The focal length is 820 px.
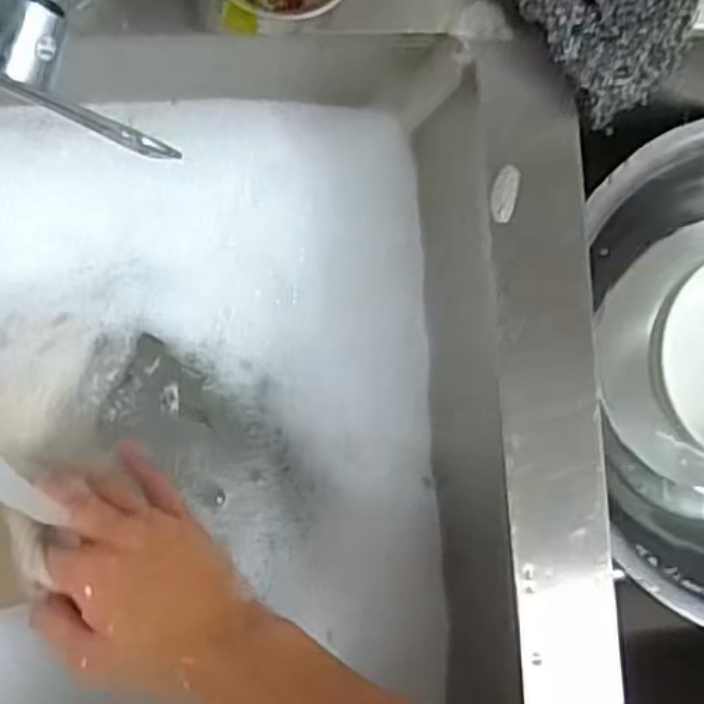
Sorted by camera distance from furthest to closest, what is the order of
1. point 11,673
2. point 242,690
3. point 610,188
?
point 610,188, point 11,673, point 242,690

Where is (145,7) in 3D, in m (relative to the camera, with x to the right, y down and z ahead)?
(-0.104, -0.173, 0.414)

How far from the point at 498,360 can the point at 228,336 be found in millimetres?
168

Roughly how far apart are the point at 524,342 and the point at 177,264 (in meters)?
0.204

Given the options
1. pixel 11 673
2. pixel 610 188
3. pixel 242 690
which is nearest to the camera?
pixel 242 690

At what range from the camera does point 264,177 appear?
475mm

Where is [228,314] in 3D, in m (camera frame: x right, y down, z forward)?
(-0.074, -0.023, 0.491)

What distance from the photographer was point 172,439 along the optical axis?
0.504 metres

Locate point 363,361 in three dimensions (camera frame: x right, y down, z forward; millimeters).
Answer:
(6, 6, 506)

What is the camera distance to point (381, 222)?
501 millimetres

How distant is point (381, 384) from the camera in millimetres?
510

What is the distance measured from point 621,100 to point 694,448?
268mm

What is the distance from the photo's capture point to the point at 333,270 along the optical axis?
0.493 meters

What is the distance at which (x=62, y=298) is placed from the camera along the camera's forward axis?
0.478 m

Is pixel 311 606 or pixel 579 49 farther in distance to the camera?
pixel 311 606

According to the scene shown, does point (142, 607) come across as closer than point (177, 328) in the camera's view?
Yes

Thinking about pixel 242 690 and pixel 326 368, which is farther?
pixel 326 368

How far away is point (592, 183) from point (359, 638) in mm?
341

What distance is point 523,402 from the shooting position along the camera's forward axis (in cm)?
41.0

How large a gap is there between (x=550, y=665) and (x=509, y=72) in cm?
28.8

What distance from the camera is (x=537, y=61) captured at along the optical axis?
1.367 feet

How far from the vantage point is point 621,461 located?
25.01 inches

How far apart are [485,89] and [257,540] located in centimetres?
28.2
